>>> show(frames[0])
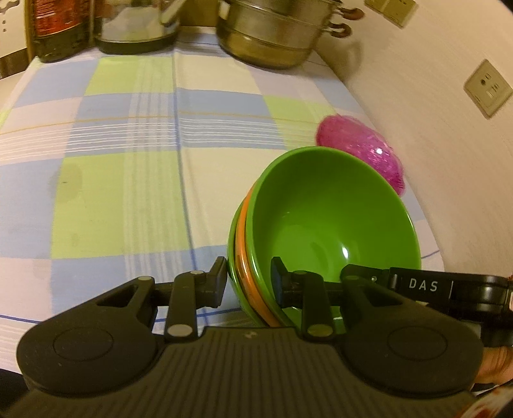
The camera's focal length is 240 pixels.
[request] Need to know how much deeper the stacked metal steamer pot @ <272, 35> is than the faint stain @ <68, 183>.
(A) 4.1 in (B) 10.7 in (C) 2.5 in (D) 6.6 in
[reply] D
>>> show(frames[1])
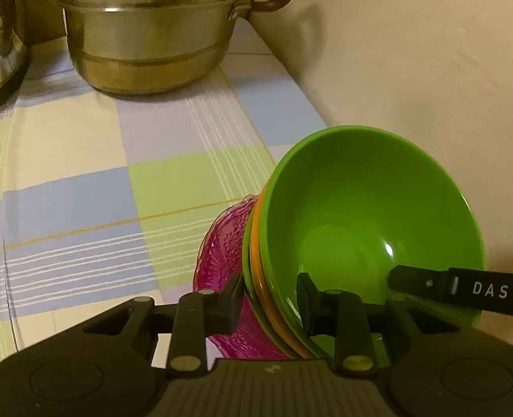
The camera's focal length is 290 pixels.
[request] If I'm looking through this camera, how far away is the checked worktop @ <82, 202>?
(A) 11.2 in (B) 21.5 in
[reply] A
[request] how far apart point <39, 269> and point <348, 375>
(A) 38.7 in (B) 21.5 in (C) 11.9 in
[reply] C
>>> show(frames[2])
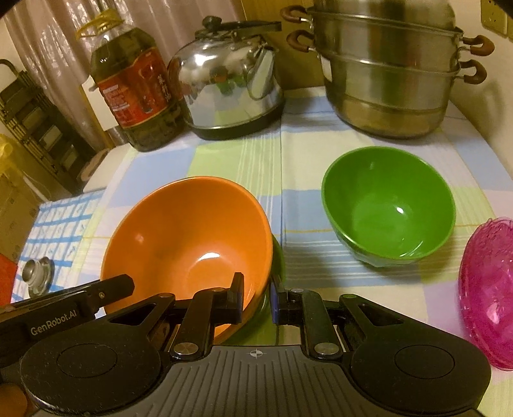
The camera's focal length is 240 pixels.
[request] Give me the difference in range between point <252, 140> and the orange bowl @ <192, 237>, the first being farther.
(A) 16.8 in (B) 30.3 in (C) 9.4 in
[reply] C
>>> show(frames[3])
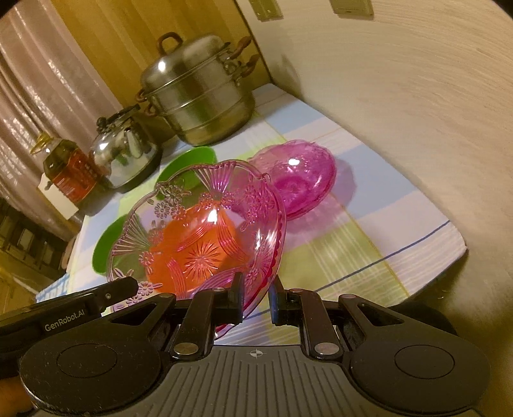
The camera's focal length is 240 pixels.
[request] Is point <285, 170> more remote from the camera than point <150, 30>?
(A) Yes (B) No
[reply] B
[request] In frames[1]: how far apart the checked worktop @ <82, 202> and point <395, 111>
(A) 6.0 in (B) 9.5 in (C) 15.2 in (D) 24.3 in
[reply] C
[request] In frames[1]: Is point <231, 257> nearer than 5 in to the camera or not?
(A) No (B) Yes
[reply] A
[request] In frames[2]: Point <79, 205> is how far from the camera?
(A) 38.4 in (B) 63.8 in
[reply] A
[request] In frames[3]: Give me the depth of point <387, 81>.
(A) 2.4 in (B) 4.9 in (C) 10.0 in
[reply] C
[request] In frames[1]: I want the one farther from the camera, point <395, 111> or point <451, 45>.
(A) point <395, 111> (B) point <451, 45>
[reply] A
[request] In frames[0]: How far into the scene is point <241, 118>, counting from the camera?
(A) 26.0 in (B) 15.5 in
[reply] B
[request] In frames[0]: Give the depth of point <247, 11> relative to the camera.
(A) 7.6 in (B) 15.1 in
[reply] B
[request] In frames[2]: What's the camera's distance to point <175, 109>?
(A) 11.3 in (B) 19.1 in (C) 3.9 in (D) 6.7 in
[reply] B
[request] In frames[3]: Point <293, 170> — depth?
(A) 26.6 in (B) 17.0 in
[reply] B
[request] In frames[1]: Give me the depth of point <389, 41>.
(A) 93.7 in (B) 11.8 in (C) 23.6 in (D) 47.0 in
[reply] B
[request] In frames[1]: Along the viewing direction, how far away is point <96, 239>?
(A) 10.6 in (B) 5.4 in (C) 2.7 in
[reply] A
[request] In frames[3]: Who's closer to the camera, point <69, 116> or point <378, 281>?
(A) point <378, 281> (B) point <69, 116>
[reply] A
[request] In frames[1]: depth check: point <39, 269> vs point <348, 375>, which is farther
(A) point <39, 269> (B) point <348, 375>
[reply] A
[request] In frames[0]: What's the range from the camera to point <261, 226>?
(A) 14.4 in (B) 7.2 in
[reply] B
